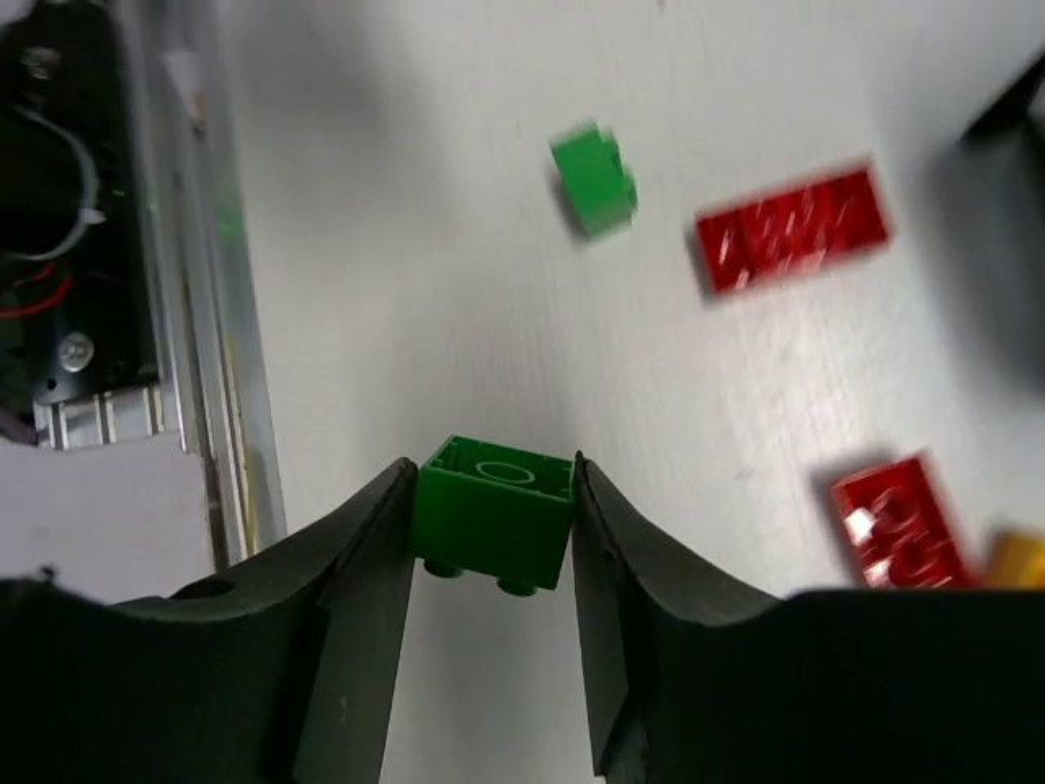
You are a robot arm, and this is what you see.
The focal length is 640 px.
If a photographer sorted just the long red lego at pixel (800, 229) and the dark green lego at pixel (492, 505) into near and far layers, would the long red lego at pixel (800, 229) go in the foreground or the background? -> the background
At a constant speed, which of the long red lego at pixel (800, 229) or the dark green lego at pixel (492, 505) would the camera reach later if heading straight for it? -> the long red lego
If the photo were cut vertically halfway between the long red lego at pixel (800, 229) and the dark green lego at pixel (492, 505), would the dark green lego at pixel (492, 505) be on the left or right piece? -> left
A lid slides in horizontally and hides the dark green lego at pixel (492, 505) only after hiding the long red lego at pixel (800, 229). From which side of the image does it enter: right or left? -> right
